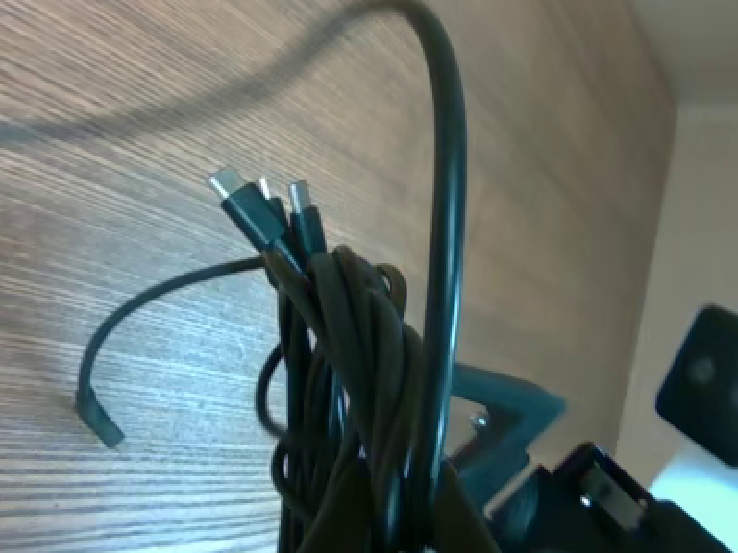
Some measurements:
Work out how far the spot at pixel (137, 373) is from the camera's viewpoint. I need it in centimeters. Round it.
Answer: Estimated at 28 centimeters.
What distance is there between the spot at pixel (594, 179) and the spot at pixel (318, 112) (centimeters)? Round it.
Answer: About 41 centimeters apart.
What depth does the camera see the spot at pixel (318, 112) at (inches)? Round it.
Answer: About 13 inches from the camera.
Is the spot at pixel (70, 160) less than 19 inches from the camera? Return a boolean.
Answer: True
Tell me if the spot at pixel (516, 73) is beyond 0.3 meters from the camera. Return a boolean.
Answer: True
